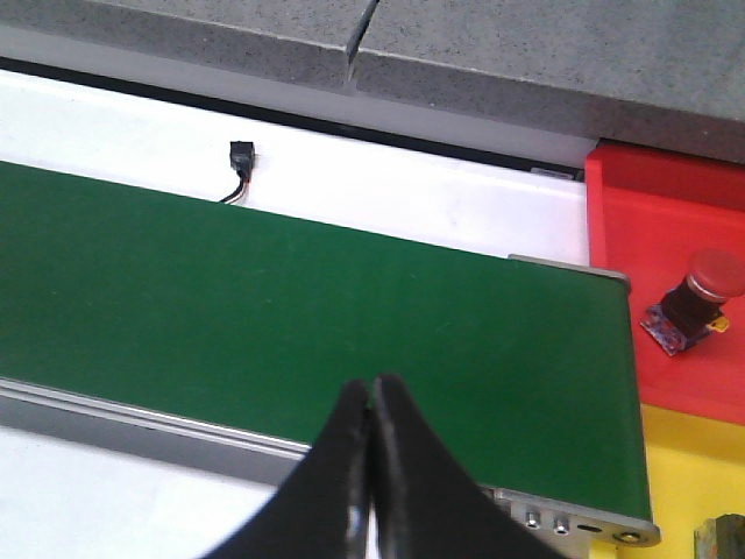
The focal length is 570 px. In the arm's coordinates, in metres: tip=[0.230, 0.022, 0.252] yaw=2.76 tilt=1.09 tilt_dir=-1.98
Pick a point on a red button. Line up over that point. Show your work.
Red button: pixel (696, 298)
Spot straight below the gripper: below the image
Gap right in the image ≈ 0.215 m
Gap up in the image ≈ 0.181 m
Image right, in the arm's axes = (cos(yaw), sin(yaw)) = (cos(2.76), sin(2.76)) = (-0.928, 0.372)
Image up, in the arm's axes = (-sin(yaw), cos(yaw)) = (-0.372, -0.928)
Move = gap right × image right + gap up × image up = 0.215 × (-0.928, 0.372) + 0.181 × (-0.372, -0.928) = (-0.267, -0.088) m
New position = tip + move = (0.230, 0.022) + (-0.267, -0.088) = (-0.037, -0.066) m
Distance to move = √((-0.267)² + (-0.088)²) = 0.281 m
Lined up before the move (within 0.02 m)? 0.281 ≥ 0.02, so no
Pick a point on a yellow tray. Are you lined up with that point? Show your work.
Yellow tray: pixel (694, 478)
Spot straight below the gripper: below the image
Gap right in the image ≈ 0.203 m
Gap up in the image ≈ 0.087 m
Image right, in the arm's axes = (cos(yaw), sin(yaw)) = (cos(2.76), sin(2.76)) = (-0.928, 0.372)
Image up, in the arm's axes = (-sin(yaw), cos(yaw)) = (-0.372, -0.928)
Move = gap right × image right + gap up × image up = 0.203 × (-0.928, 0.372) + 0.087 × (-0.372, -0.928) = (-0.221, -0.005) m
New position = tip + move = (0.230, 0.022) + (-0.221, -0.005) = (0.009, 0.017) m
Distance to move = √((-0.221)² + (-0.005)²) = 0.221 m
Lined up (within 0.02 m)? 0.221 ≥ 0.02, so no
